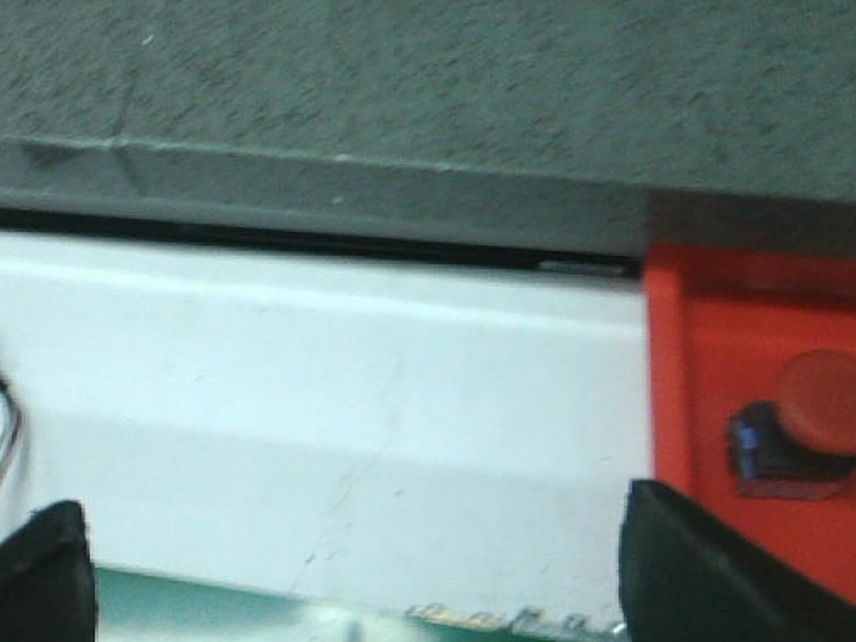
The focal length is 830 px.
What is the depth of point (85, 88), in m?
0.357
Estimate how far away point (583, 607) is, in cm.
32.9
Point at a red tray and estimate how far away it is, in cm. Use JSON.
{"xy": [731, 312], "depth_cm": 37.8}
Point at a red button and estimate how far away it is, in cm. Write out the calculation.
Pixel: (836, 400)
Edge pixels: (829, 453), (843, 352)
Span in the image = √((843 − 829)² + (453 − 352)²) = 102 px
Actual span ≈ 3.6 cm
Depth = focal length × actual span / span in the image = 830 × 3.6 / 102 = 29.3 cm
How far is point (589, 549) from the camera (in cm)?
33.9
